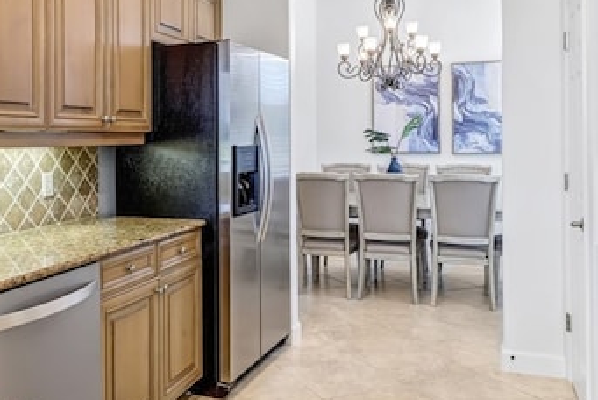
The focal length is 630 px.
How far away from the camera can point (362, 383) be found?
3439 mm

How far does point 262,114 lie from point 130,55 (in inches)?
31.8

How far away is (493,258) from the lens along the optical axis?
501 cm

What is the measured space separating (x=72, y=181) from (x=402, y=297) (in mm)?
3035

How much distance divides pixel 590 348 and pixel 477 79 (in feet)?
14.4

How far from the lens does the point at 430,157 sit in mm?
6909

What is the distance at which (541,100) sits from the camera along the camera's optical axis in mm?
3488

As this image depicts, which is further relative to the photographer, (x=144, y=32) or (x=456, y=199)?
(x=456, y=199)

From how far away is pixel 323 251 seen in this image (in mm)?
5215

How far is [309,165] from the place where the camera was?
23.8 ft

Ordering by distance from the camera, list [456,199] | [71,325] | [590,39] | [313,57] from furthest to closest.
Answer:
[313,57] → [456,199] → [590,39] → [71,325]

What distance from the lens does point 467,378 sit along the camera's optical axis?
3561 mm

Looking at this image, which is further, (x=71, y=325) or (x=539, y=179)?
(x=539, y=179)

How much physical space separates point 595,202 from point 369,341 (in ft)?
6.20

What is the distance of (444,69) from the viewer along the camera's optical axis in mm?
6808

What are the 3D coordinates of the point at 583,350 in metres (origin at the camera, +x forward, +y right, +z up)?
(3.08, 1.29, -0.68)

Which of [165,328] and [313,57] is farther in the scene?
[313,57]

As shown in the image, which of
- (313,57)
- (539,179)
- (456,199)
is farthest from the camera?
(313,57)

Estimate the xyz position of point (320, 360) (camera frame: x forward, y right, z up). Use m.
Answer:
(3.76, 0.11, -0.93)

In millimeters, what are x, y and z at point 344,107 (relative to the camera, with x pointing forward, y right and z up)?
(7116, 498, 1041)

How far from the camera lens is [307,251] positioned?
525cm

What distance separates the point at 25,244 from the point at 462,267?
478 cm

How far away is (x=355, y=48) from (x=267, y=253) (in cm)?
408
